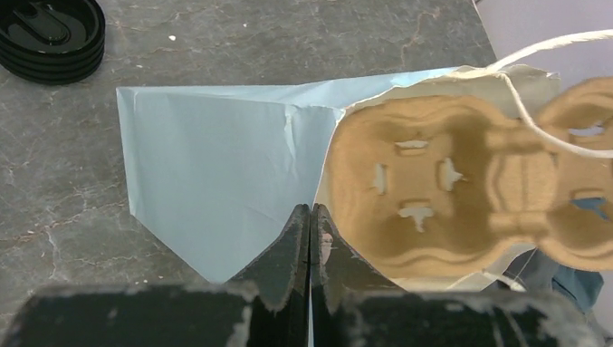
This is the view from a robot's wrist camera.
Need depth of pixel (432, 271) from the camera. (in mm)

I'd say 204 millimeters.

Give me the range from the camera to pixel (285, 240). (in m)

It's roughly 0.106 meters from the lens.

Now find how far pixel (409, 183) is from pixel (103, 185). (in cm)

I get 29.0 centimeters.

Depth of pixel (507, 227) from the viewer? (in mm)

211 millimeters from the camera.

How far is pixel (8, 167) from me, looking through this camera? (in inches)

The camera is 13.4 inches from pixel (8, 167).

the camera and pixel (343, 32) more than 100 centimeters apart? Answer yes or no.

No

